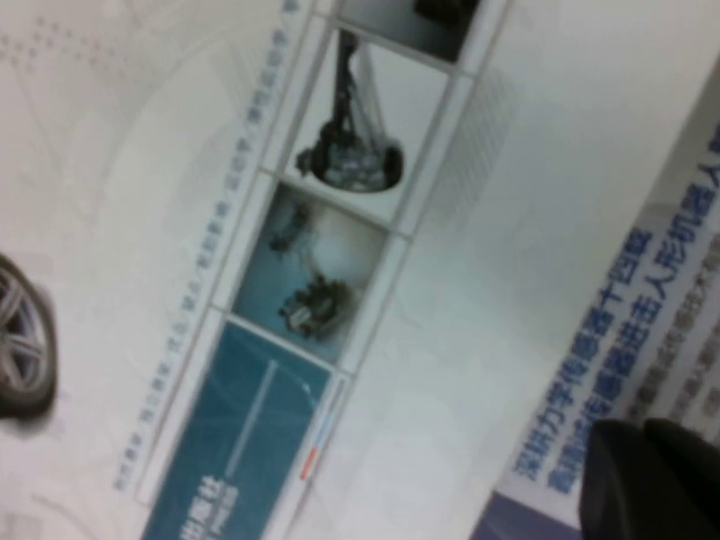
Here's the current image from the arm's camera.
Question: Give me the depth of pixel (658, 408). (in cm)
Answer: 12.8 cm

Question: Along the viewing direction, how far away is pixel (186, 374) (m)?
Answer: 0.143 m

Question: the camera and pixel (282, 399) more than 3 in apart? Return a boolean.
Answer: true

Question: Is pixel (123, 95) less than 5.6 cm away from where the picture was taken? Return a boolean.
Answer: false

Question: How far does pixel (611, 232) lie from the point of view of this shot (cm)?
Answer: 12.0 cm

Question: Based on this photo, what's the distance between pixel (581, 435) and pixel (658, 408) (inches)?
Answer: 0.6 in

